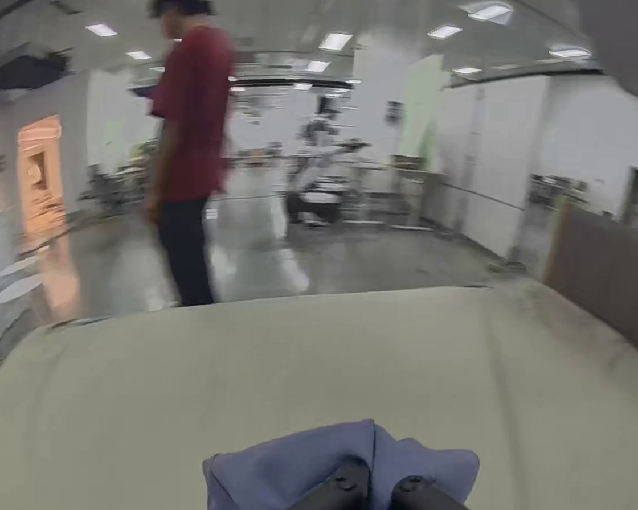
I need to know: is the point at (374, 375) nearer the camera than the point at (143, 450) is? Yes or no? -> No.
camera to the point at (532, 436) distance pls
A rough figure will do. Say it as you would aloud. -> Four hundred twenty-three millimetres.
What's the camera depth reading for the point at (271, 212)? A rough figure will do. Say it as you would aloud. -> Four thousand eight hundred eighty-four millimetres.
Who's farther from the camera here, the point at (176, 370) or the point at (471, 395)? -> The point at (176, 370).
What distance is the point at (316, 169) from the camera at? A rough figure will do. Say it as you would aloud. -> Three thousand nine hundred sixty millimetres.
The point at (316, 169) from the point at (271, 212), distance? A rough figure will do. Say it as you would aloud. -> One thousand two hundred nine millimetres.
